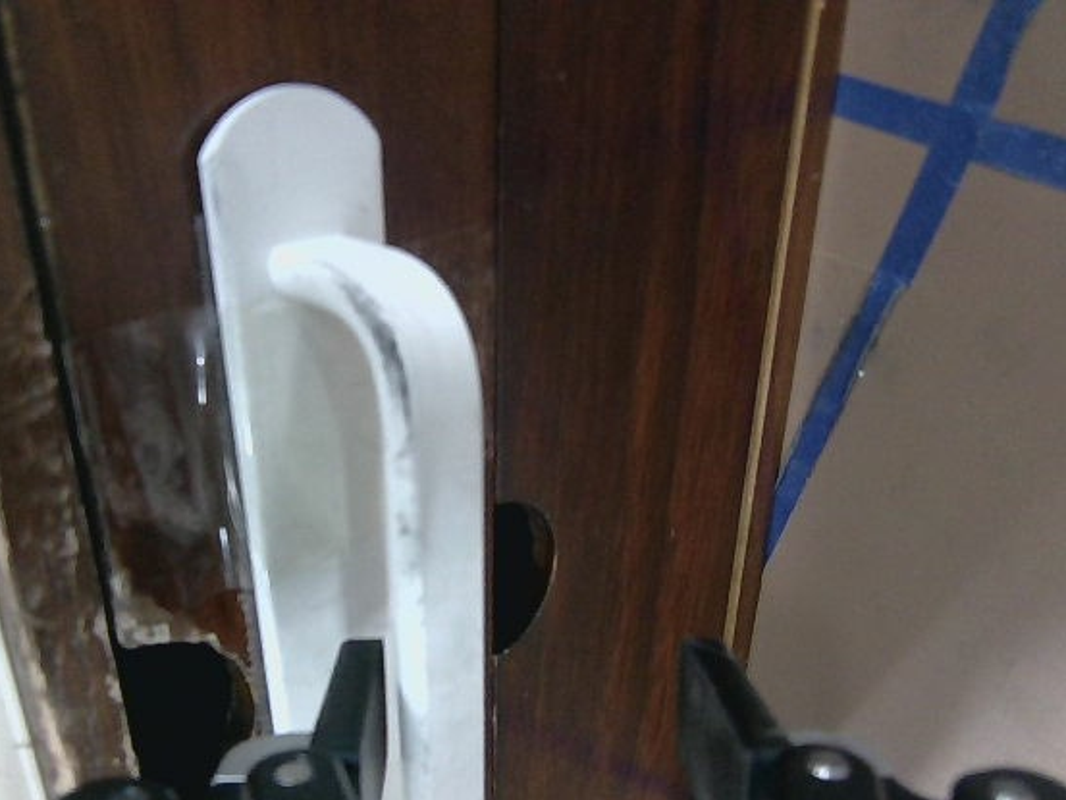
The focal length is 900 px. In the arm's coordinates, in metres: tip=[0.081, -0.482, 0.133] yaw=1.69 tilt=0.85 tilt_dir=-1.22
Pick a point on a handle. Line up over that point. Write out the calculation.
Handle: pixel (332, 563)
Spot straight below the gripper: (530, 677)
Gap right in the image ≈ -0.025 m
Gap up in the image ≈ 0.022 m
Image right, in the arm's axes = (cos(yaw), sin(yaw)) = (cos(1.69), sin(1.69)) = (-0.119, 0.993)
Image up, in the arm's axes = (-sin(yaw), cos(yaw)) = (-0.993, -0.119)
Move = gap right × image right + gap up × image up = -0.025 × (-0.119, 0.993) + 0.022 × (-0.993, -0.119) = (-0.019, -0.027) m
Target = tip + move = (0.081, -0.482) + (-0.019, -0.027) = (0.062, -0.509) m
Length of the move = √((-0.019)² + (-0.027)²) = 0.033 m
Lined up before moving (within 0.02 m)? 0.033 ≥ 0.02, so no
